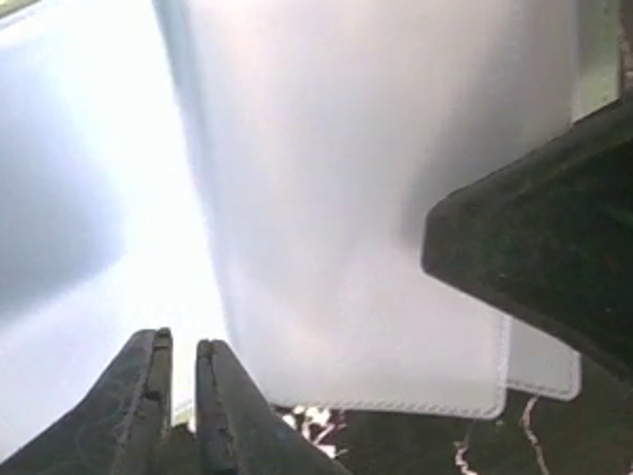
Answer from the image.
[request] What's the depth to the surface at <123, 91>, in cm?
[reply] 15.6
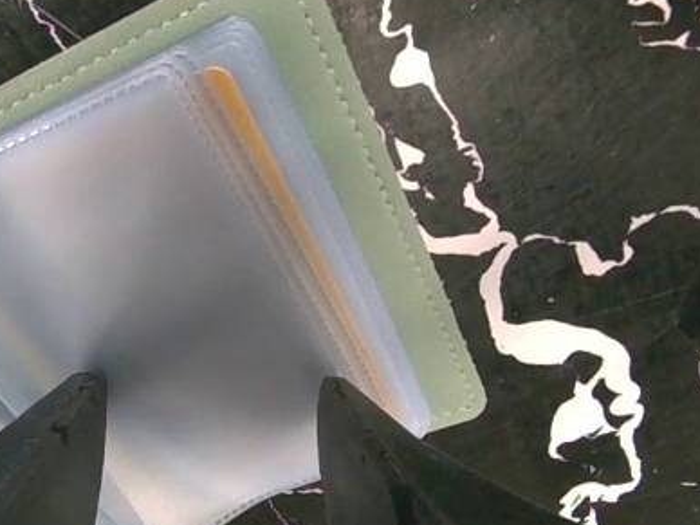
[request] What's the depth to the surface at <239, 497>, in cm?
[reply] 17.3
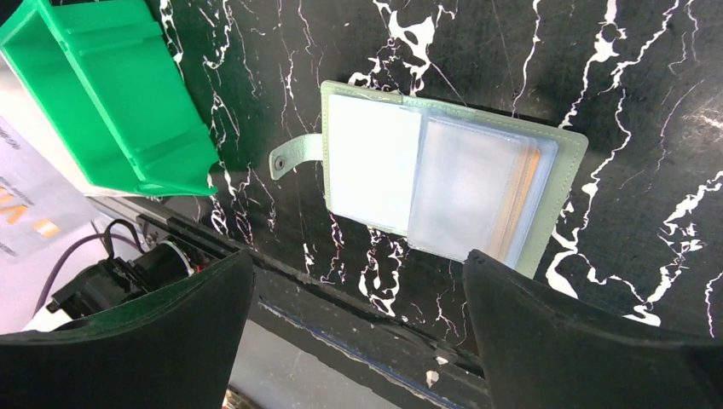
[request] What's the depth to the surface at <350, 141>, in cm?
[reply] 24.5
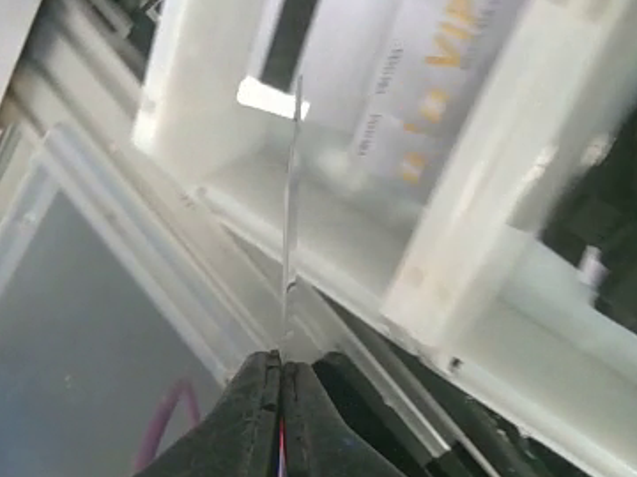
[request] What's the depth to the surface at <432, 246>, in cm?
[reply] 22.3
